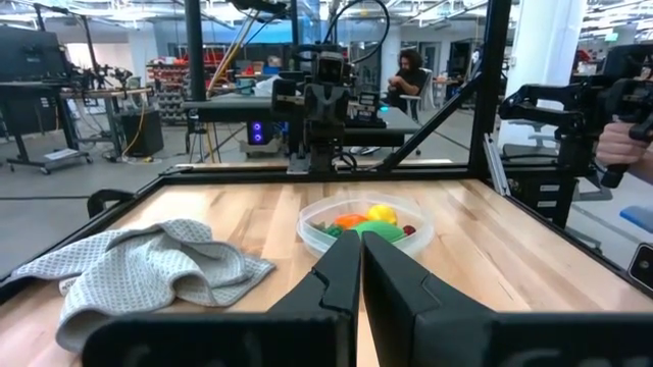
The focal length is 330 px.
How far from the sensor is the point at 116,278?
0.437m

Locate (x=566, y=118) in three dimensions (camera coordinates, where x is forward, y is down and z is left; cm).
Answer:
(68.3, -14.1, -49.5)

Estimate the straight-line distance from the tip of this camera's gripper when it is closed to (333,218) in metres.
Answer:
0.444

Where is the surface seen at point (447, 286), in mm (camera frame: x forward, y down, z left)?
(67, 21, -24)

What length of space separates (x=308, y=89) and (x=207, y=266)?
0.334 meters

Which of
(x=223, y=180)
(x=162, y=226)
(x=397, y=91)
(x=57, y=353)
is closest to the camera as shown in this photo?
(x=57, y=353)

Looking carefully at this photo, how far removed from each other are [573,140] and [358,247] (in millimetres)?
810

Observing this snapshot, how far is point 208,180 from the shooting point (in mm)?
823

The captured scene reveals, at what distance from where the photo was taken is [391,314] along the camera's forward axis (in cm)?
7.0

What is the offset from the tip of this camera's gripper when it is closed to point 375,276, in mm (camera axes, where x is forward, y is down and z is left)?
(-29, 3, -1)

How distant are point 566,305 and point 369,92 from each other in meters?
0.429

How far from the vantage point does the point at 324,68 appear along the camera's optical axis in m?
0.585

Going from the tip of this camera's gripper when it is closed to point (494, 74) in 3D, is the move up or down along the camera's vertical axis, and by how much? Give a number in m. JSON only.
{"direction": "up", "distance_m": 0.246}

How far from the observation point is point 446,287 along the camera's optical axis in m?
0.067

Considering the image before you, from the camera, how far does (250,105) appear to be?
3.465 ft

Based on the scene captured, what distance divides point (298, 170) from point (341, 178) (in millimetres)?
108

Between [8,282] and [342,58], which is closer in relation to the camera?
[8,282]

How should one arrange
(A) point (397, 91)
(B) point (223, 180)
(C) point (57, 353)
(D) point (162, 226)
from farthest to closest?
1. (A) point (397, 91)
2. (B) point (223, 180)
3. (D) point (162, 226)
4. (C) point (57, 353)

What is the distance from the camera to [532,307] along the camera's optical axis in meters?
0.360

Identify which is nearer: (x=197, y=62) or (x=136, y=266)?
(x=136, y=266)

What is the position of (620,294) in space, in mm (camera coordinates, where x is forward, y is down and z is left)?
(374, 123, -333)

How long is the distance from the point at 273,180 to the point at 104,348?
0.782 m

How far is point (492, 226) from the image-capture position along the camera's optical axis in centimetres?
53.8

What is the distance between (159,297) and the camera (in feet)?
1.360

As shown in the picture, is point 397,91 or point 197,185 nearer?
point 197,185

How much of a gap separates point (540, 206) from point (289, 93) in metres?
0.619

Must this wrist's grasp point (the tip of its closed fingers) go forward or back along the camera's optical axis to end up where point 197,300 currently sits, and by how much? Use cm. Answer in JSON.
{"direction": "forward", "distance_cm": 32.4}
